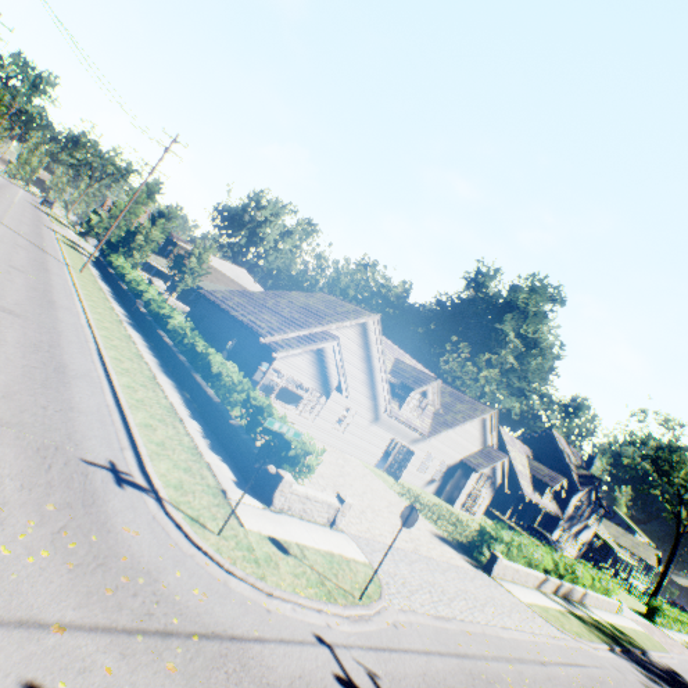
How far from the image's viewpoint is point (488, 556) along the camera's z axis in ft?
66.7

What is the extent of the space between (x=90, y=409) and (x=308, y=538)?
627cm

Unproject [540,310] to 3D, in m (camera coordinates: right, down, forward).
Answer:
(32.53, -5.87, 74.03)

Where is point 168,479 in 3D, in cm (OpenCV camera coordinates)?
(-382, 290, 979)

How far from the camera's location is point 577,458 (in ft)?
184

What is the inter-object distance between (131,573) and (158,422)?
653 cm

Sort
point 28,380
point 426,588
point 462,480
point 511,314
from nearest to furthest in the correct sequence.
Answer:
point 28,380, point 426,588, point 462,480, point 511,314

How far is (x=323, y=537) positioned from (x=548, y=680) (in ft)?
24.0

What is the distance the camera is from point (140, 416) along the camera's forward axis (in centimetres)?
1218

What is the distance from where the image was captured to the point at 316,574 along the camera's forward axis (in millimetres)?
9939

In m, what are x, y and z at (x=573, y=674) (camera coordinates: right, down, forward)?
(7.07, 10.14, 14.56)

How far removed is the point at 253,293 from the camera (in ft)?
94.1

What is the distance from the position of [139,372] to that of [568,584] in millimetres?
25407

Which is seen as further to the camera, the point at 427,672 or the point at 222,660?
the point at 427,672

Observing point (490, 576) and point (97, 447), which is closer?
point (97, 447)

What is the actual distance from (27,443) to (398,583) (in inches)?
384

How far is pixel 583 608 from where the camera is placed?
26.4m

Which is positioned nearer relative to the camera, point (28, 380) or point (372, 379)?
point (28, 380)

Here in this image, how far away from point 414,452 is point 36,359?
894 inches

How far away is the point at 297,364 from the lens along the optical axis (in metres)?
21.9

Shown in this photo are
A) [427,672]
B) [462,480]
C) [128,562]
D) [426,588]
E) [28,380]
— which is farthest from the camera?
[462,480]

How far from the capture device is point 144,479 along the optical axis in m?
9.41

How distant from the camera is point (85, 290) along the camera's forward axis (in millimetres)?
24912
